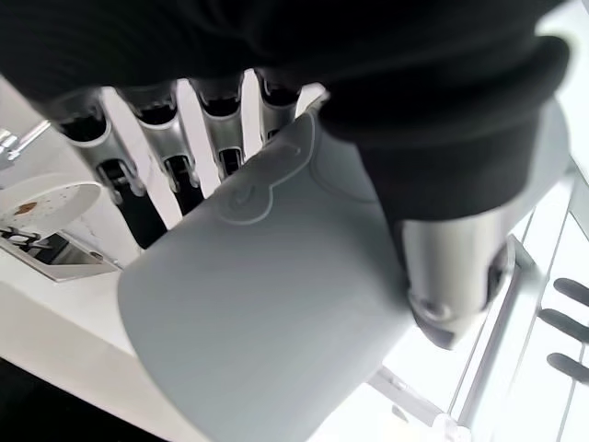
Input: What's the length of the vector from pixel (315, 412) to pixel (162, 306) in metres?
Output: 0.067
Input: closer to camera: pixel (286, 379) or pixel (278, 125)?
Output: pixel (286, 379)
Input: Which one is more distant from the lens: pixel (545, 43) or pixel (162, 306)?
Output: pixel (162, 306)
Input: Give the depth of pixel (315, 412) relative to the camera. I need it in metres.
Output: 0.106
Input: Along the viewing direction, how far away is pixel (192, 250) in metres?
Output: 0.106
Input: For this image, determine the depth of pixel (317, 407). I need it in metres.
Output: 0.106
Input: Quick check: how far is pixel (317, 407) from pixel (192, 250) in metres?
Output: 0.073
